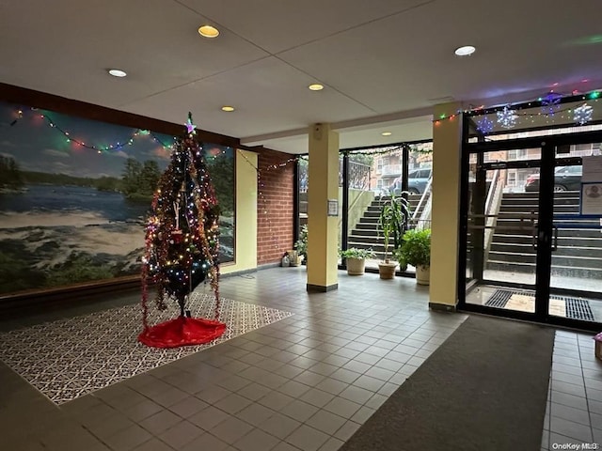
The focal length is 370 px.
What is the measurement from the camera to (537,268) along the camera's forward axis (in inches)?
162

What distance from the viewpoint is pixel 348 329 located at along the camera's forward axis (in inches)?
151

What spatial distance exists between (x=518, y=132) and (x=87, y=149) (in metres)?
5.36

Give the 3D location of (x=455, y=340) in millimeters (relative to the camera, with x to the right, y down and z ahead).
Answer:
(1495, 1113, 3541)

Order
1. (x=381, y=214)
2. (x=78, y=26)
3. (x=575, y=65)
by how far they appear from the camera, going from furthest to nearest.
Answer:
1. (x=381, y=214)
2. (x=575, y=65)
3. (x=78, y=26)

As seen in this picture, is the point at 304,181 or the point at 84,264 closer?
the point at 84,264

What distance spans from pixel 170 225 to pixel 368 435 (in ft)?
8.04

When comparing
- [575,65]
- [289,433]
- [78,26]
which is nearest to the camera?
[289,433]

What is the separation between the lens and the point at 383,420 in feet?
7.25

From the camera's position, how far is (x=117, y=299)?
4930 millimetres

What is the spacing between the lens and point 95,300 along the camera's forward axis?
191 inches

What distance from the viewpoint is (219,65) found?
339 cm

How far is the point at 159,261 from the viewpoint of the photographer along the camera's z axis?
348cm

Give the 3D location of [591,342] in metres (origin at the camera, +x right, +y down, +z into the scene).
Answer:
(2.79, 1.13, 3.53)

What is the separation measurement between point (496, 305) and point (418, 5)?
3.54m

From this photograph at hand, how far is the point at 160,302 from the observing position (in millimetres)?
3605

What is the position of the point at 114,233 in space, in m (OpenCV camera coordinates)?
(-2.63, 0.11, 5.16)

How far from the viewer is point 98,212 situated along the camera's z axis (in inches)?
196

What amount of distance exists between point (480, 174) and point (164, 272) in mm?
3813

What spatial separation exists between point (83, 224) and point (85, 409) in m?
3.17

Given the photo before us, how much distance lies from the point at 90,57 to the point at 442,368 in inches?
158

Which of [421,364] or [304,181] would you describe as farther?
[304,181]

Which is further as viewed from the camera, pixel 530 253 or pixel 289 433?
pixel 530 253
